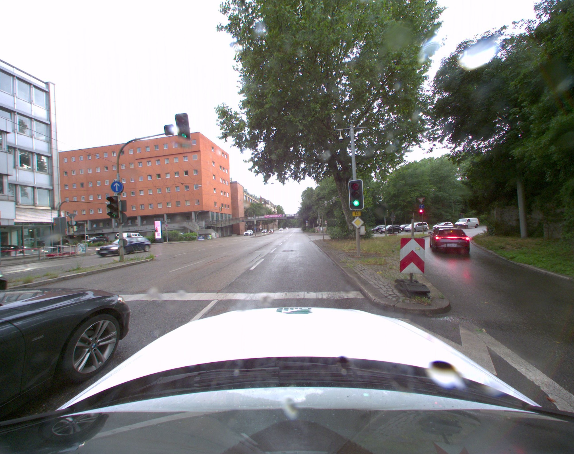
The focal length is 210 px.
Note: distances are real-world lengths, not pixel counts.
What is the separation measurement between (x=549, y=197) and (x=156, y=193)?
6997cm

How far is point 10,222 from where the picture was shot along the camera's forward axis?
57.5ft

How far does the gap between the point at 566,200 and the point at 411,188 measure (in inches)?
1949

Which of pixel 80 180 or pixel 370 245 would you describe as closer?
pixel 370 245

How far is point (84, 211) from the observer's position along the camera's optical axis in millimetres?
62312

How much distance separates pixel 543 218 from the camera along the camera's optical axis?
14.0 metres

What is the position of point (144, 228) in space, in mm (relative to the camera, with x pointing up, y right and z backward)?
(-790, -40335, -58908)

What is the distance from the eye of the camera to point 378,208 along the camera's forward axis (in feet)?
211

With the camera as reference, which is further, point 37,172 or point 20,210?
point 37,172

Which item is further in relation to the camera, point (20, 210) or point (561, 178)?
point (20, 210)

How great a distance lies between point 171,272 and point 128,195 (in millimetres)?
66955

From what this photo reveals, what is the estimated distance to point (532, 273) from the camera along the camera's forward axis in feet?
23.6

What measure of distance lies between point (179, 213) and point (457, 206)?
8077 cm

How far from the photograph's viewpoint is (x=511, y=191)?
18775 millimetres

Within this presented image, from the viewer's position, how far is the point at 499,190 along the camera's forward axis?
18681 millimetres

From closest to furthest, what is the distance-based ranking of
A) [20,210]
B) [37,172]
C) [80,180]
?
[20,210] → [37,172] → [80,180]

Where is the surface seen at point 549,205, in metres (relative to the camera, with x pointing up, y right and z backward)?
(1.25, 16.61, -13.80)

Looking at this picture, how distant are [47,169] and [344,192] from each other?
31934 millimetres

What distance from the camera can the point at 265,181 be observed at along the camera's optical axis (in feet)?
61.4

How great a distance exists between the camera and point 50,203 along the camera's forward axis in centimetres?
2321

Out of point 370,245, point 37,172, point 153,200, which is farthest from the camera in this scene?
point 153,200

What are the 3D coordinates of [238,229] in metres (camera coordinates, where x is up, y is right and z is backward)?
(-1.20, -19.03, -78.42)

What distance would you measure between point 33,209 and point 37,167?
4515 mm
